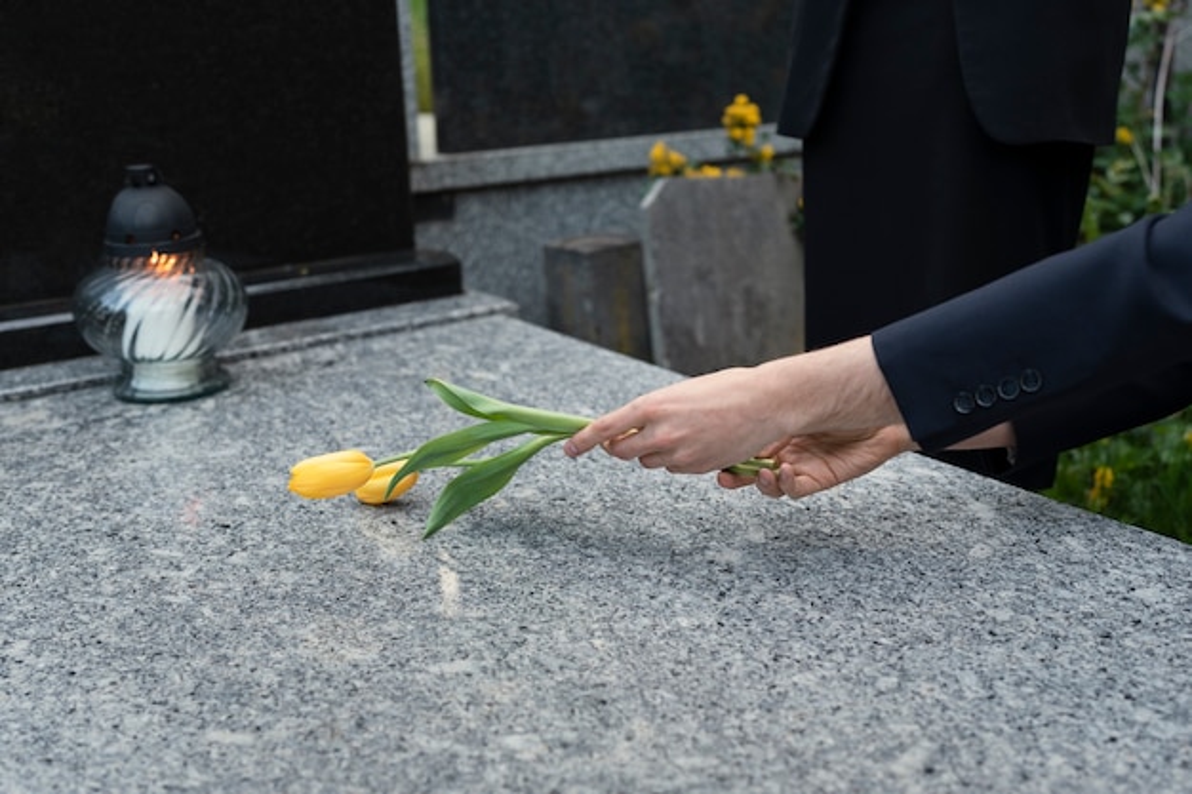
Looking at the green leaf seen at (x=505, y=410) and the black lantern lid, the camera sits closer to the green leaf.
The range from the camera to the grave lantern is 2.03 m.
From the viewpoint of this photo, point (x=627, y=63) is 3.21 m away.
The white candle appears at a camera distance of 2.02 m.
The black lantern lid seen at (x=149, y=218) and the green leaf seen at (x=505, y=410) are 0.55 m apart.
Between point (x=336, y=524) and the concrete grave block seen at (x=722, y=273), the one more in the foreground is point (x=336, y=524).
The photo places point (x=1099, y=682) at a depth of 1.43 m.
